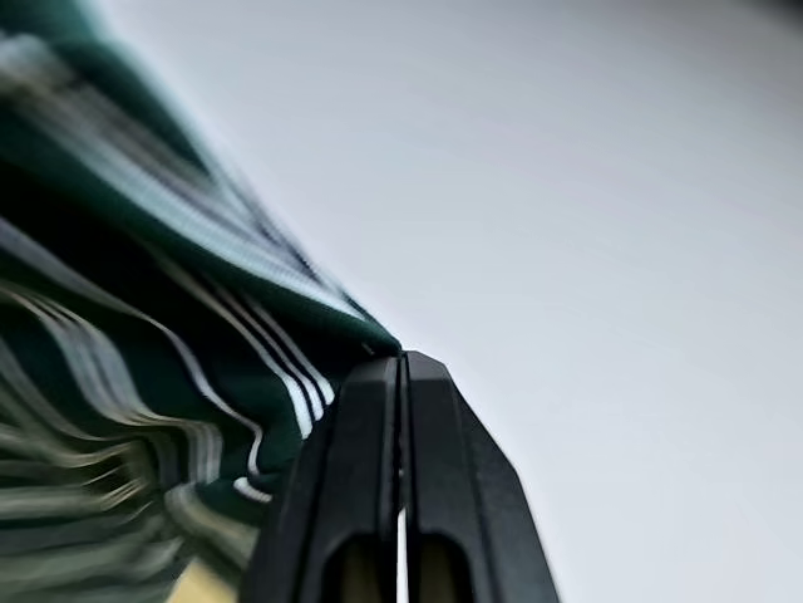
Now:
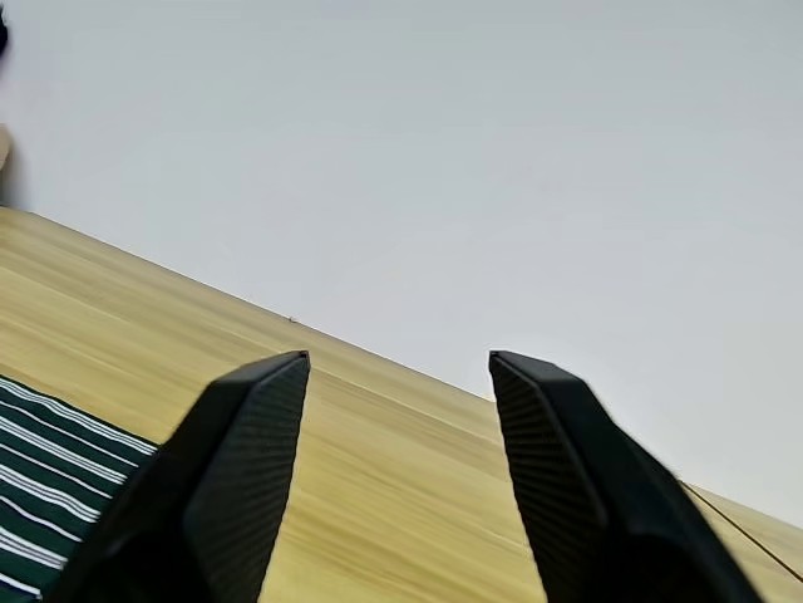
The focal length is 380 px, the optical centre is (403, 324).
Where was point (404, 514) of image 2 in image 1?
out of view
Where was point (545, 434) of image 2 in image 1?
on the gripper
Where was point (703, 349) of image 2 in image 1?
out of view
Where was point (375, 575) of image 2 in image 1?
out of view
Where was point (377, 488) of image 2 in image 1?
out of view
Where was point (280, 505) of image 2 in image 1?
on the gripper
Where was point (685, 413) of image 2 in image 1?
out of view
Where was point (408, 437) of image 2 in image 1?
out of view
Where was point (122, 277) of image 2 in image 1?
out of view
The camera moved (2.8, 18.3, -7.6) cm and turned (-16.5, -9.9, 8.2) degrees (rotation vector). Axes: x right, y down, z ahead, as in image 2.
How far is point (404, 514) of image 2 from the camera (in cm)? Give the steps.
In image 1: out of view, so can't triangulate
Depth ≈ 31.3 cm
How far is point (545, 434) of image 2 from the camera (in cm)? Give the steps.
In image 1: it moves with the camera, so can't triangulate
Depth ≈ 6.8 cm
